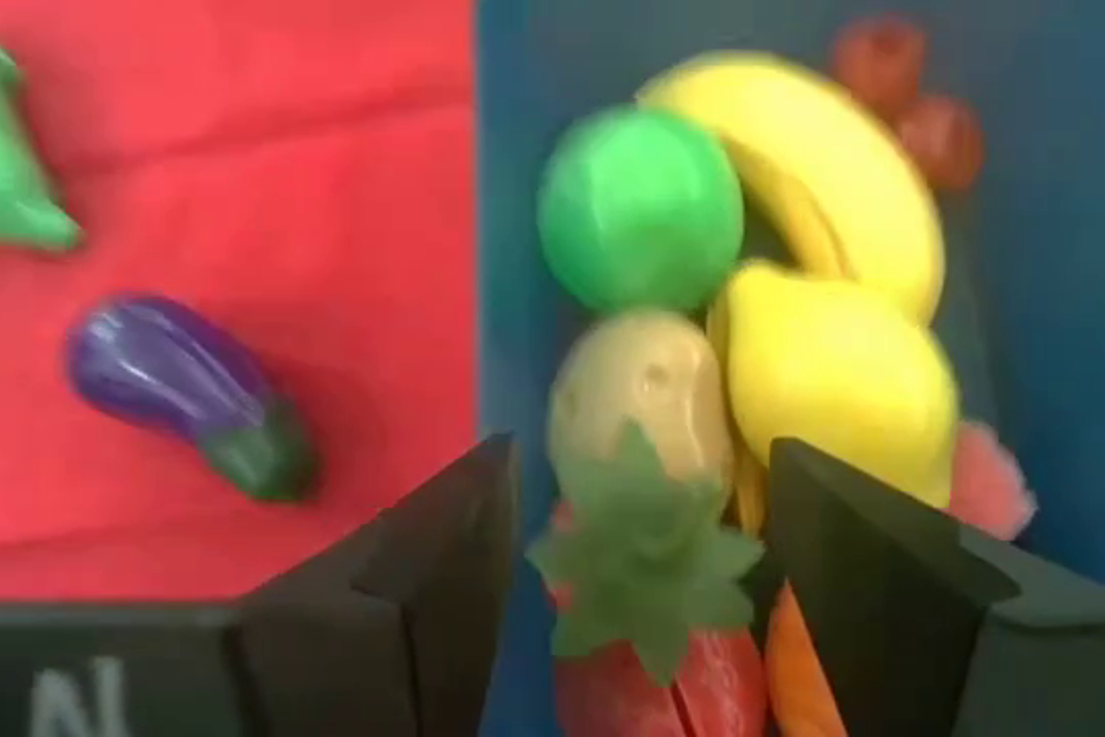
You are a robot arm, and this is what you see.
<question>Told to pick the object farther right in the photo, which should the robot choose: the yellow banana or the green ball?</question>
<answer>the yellow banana</answer>
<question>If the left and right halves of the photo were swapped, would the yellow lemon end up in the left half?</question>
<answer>yes</answer>
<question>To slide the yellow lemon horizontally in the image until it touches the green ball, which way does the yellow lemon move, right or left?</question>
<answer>left</answer>
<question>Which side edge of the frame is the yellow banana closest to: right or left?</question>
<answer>right</answer>
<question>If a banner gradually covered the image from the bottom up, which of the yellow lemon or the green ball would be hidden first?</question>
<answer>the yellow lemon</answer>
